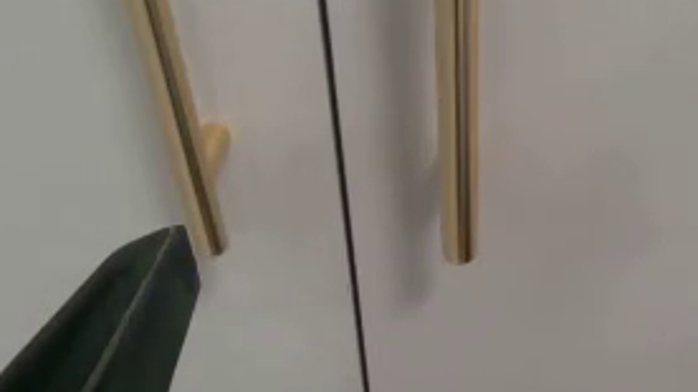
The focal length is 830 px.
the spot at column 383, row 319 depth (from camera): 29 centimeters.
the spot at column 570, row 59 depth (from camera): 22 centimeters.
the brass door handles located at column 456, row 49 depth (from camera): 20 centimeters.
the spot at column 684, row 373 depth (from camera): 29 centimeters.
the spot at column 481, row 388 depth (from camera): 31 centimeters.
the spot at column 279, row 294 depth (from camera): 29 centimeters.
